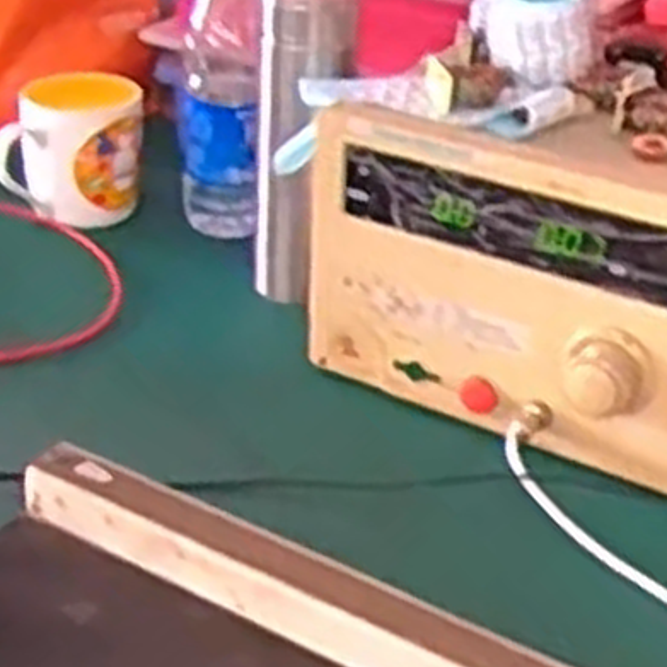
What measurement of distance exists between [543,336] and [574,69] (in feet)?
0.510

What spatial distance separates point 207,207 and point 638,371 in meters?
0.381

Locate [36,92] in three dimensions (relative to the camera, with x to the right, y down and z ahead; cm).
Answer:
(-19.8, -16.0, 88.0)

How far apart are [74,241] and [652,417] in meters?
0.438

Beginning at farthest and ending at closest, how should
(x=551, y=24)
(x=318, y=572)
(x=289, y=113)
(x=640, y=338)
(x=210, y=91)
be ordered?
1. (x=210, y=91)
2. (x=289, y=113)
3. (x=551, y=24)
4. (x=640, y=338)
5. (x=318, y=572)

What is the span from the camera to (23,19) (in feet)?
3.330

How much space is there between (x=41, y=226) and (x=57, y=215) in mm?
15

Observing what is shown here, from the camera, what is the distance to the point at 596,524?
26.59 inches

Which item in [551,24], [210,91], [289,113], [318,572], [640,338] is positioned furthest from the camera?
[210,91]

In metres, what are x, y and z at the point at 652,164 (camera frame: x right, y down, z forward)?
(0.159, -0.084, 0.658)

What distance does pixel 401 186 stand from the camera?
69.5 cm

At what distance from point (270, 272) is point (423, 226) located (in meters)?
0.174

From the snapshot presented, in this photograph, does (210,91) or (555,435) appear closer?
(555,435)

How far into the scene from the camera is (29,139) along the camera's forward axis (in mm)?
870

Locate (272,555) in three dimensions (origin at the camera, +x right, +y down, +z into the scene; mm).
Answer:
(-27, 97, 592)

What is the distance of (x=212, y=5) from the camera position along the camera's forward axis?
2.781ft

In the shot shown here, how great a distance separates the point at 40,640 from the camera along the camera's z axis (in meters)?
0.582

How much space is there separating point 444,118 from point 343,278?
10.6 cm

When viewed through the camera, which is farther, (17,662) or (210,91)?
(210,91)

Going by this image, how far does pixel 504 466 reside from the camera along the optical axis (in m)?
0.689

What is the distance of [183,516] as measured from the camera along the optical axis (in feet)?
2.013

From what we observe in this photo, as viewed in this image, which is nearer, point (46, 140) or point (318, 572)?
point (318, 572)

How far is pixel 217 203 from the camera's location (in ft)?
3.063
